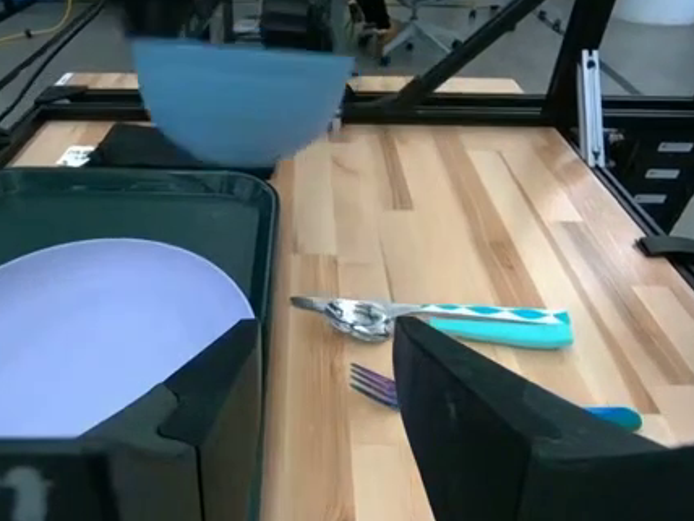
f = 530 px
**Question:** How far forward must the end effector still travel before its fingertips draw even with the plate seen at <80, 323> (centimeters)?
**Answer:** 28.0

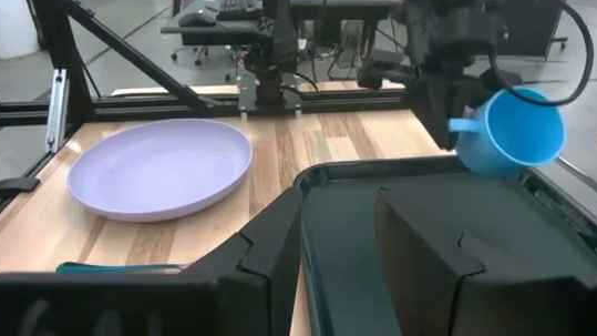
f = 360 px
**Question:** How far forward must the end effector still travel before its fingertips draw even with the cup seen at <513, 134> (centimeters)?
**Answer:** 28.2

